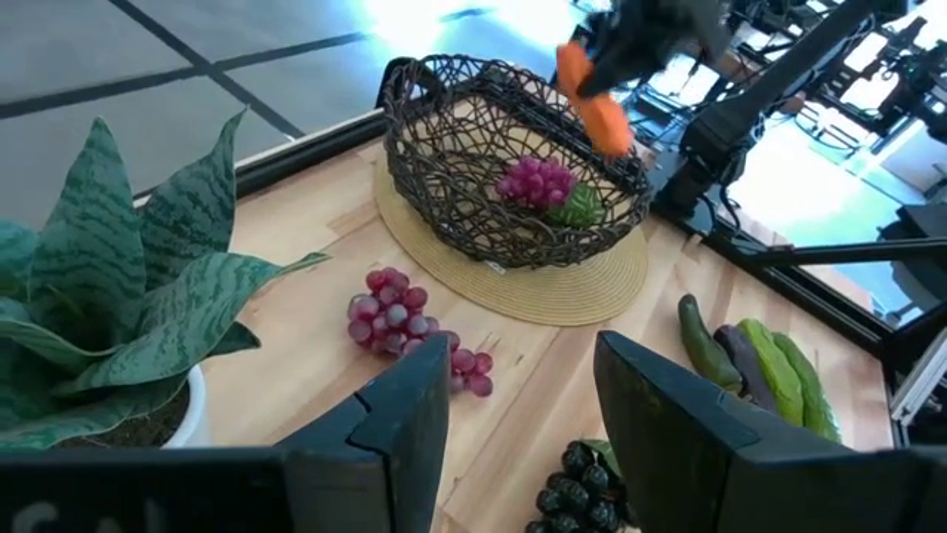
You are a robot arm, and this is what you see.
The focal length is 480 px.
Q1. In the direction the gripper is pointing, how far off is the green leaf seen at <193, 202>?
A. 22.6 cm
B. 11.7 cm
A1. B

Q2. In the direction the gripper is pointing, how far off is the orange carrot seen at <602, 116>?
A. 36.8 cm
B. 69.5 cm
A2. A

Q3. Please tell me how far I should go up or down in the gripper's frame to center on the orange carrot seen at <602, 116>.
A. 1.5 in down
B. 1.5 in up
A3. B

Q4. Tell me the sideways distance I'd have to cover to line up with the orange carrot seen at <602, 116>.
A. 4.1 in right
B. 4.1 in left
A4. A

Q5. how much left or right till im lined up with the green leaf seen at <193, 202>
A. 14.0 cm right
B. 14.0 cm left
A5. B

